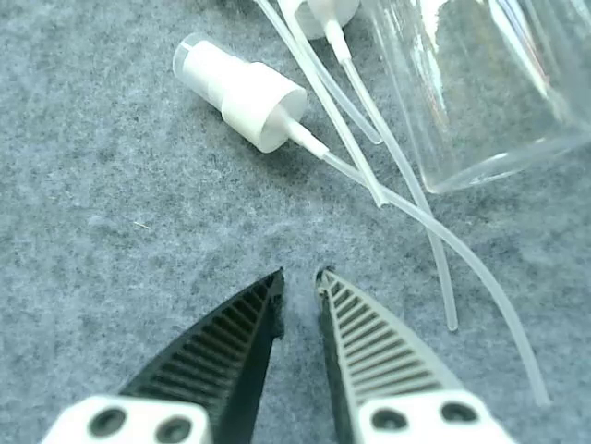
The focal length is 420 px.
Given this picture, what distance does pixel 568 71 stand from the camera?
127 mm

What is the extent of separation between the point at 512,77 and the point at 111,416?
13.9cm

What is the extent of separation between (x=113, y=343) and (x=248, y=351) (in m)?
0.076

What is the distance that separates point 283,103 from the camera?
0.400 feet

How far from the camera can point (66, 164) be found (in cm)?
15.7

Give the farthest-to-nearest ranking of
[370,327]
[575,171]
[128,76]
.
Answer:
[128,76], [575,171], [370,327]

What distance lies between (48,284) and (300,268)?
0.095 m

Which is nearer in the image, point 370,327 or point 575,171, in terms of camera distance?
point 370,327

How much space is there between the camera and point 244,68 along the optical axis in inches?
4.98

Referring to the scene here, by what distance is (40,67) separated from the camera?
162 mm

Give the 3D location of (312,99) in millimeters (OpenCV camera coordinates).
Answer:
(6, -41, 141)

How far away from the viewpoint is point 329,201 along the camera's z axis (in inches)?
5.42

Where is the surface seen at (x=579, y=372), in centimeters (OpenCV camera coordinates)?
(8.3, 4.4, 12.1)

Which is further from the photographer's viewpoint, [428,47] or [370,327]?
[428,47]

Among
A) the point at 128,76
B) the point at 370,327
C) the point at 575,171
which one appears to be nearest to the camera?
the point at 370,327

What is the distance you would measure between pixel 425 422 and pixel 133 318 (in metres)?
0.110

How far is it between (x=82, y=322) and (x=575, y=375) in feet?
0.529

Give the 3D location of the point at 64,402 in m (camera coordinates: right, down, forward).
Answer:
(-0.083, 0.065, 0.151)

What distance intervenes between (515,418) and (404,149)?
8.7 cm

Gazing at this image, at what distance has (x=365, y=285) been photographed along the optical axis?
0.134 metres

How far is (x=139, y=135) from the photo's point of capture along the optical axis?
152 millimetres

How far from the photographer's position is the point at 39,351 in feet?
0.504
